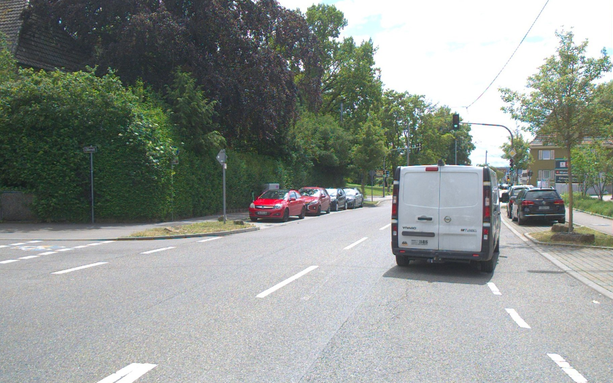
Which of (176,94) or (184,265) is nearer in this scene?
(184,265)

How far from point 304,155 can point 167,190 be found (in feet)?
58.8

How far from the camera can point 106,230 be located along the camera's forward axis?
19.3 m

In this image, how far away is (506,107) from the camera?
16.5 metres

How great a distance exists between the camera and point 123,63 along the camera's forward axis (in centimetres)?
2555

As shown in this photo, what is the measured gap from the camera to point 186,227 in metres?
20.0

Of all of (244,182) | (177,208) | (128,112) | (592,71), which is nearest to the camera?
(592,71)

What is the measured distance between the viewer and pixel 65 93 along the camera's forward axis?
20718 millimetres

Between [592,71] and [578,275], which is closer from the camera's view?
[578,275]

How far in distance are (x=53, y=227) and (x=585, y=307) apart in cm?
1785

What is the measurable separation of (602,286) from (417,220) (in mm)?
3140

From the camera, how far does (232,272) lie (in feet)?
32.1

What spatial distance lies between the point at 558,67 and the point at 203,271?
42.4 feet

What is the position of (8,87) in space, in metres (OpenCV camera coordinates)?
(-10.95, -3.65, 20.10)

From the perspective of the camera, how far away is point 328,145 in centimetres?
4386

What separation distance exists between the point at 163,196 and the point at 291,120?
1725 centimetres

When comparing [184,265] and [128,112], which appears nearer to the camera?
[184,265]

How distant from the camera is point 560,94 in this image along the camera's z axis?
1549cm

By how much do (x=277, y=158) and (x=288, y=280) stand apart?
29650mm

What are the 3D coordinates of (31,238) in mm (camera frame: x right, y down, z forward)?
(-8366, 1367, 16653)

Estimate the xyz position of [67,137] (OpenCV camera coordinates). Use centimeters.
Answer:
(-902, -196, 2061)

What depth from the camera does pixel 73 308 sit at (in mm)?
7131

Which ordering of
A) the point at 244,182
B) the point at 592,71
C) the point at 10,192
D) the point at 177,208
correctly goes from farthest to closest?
the point at 244,182
the point at 177,208
the point at 10,192
the point at 592,71
